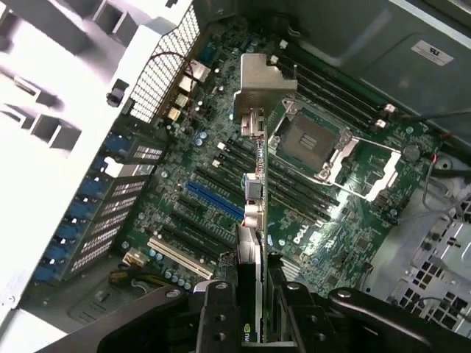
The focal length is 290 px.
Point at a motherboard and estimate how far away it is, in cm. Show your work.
Pixel: (333, 215)
Edge pixels: (157, 120), (379, 246)
Size in pixels = √((379 - 157)² + (246 - 120)²) = 255 px
Actual size ≈ 30.5 cm
Depth = focal length · actual size / size in pixels = 290 · 30.5 / 255 = 34.7 cm
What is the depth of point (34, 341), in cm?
21.4
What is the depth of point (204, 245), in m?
0.354
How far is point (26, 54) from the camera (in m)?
0.361
